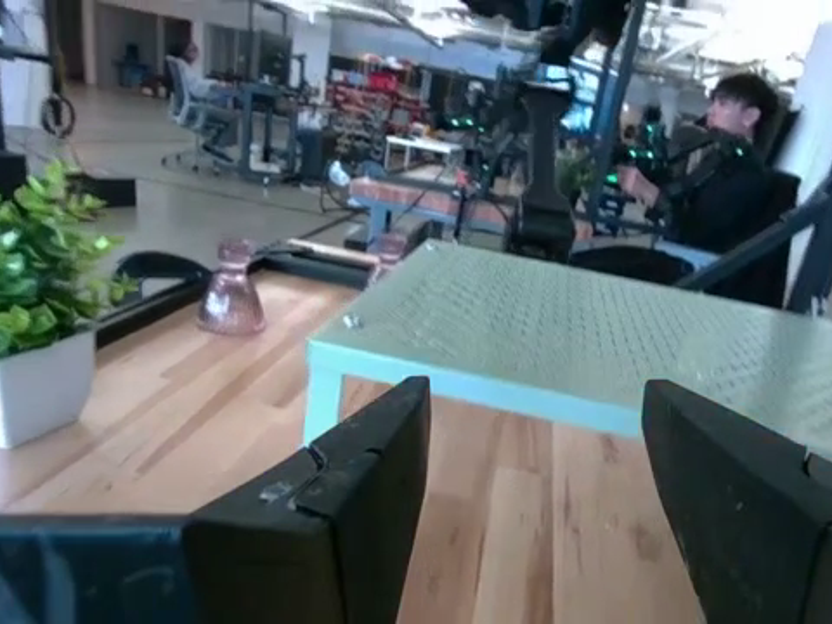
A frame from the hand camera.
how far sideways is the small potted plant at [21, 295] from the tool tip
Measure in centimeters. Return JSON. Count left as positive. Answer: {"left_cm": 29.1}
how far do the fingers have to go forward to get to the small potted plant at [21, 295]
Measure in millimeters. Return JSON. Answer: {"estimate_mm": 219}
